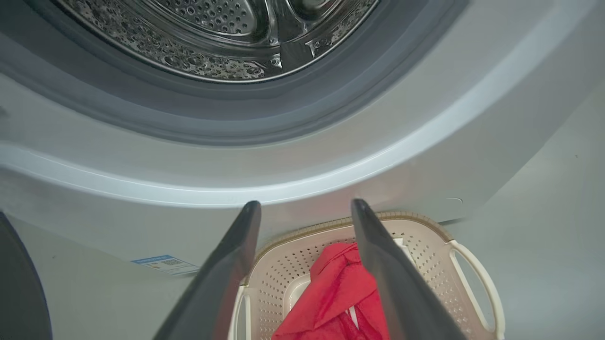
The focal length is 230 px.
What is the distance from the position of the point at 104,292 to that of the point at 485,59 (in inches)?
24.60

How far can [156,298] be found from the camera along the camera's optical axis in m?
0.395

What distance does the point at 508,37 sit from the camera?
16.8cm

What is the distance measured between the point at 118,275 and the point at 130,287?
35 millimetres

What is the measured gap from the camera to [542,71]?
17.7cm

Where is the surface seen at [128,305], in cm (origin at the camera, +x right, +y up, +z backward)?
(-30.6, -21.6, -38.8)

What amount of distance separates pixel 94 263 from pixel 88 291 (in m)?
0.050

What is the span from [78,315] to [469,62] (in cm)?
65.2

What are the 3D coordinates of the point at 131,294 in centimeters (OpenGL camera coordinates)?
(-30.5, -20.1, -39.6)

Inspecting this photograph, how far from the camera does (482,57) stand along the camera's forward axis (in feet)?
0.598

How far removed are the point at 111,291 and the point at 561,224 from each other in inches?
37.05

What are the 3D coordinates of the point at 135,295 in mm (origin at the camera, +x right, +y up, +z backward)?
(-298, -202, -396)

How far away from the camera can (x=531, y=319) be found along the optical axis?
1.317 feet

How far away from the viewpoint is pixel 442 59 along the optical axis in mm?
186

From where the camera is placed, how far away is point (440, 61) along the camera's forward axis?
0.187 m

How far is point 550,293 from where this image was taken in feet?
1.393

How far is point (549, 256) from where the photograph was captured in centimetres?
46.0

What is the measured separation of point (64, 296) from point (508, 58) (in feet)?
2.296
